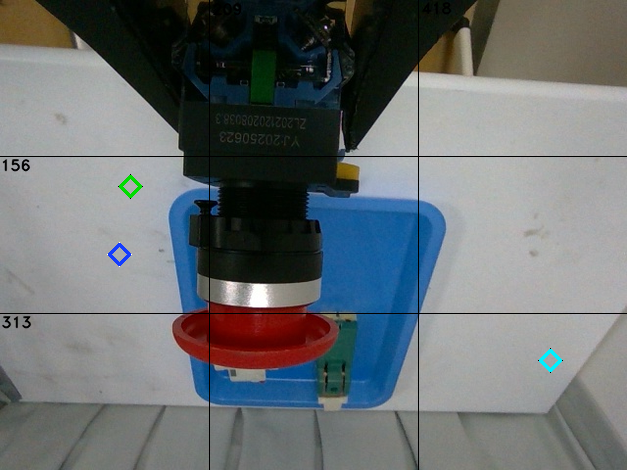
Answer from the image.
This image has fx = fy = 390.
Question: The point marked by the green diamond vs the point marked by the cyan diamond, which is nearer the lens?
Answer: the point marked by the green diamond

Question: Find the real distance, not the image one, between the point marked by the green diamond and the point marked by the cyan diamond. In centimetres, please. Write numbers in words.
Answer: fifty-eight centimetres

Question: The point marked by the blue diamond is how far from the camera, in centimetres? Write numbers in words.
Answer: forty-two centimetres

